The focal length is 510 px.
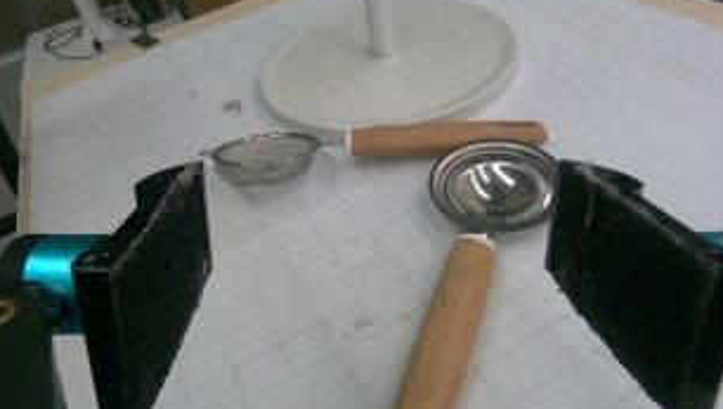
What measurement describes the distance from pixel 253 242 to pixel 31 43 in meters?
2.444

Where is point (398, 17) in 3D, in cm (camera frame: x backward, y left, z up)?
(-45.5, -3.2, 16.8)

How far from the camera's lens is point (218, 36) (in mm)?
526

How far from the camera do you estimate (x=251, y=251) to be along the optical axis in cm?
29.3

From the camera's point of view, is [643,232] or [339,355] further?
[339,355]

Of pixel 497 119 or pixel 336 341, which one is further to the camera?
pixel 497 119

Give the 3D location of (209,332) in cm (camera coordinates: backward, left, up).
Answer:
(-25.8, 7.7, -6.4)

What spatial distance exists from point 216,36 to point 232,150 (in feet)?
0.762

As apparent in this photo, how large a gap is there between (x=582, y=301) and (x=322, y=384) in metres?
0.159

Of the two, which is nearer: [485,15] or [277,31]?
[485,15]

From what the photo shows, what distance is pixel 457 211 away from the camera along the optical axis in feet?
0.907

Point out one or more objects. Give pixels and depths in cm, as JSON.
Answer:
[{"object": "wooden handle", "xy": [428, 140], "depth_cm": 31.2}]

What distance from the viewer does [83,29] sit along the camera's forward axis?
7.109 feet

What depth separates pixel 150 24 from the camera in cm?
203.3

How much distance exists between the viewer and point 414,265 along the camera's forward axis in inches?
10.58

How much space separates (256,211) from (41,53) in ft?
7.430

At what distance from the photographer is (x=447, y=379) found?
0.680 ft

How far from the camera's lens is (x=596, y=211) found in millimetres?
89
